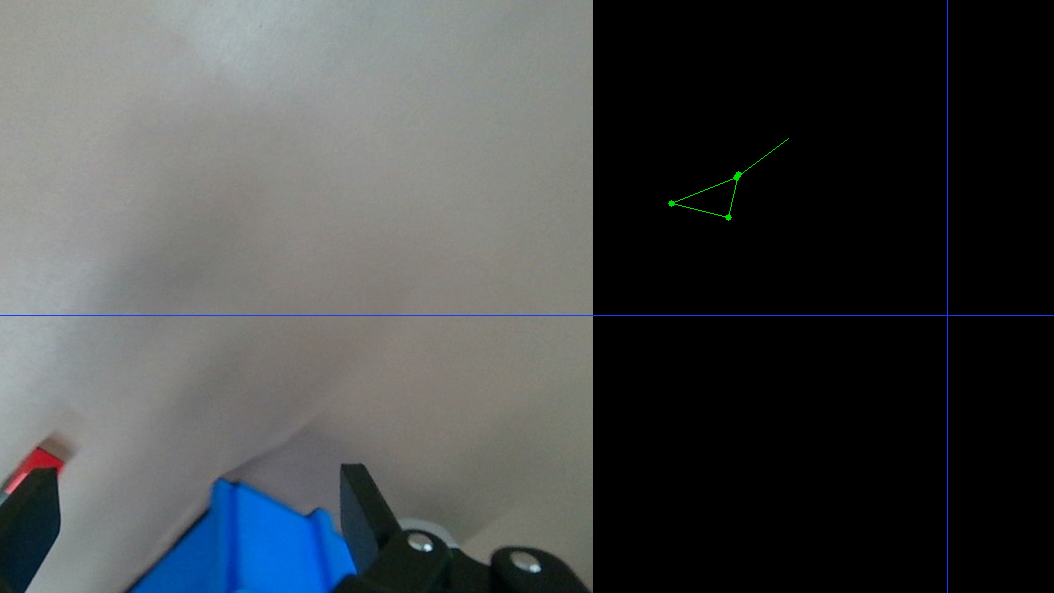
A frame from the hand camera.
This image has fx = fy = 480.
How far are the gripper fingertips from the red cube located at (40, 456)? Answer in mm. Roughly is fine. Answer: Around 385mm
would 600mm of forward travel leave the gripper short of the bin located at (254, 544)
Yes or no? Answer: No
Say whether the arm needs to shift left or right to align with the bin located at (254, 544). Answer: Right
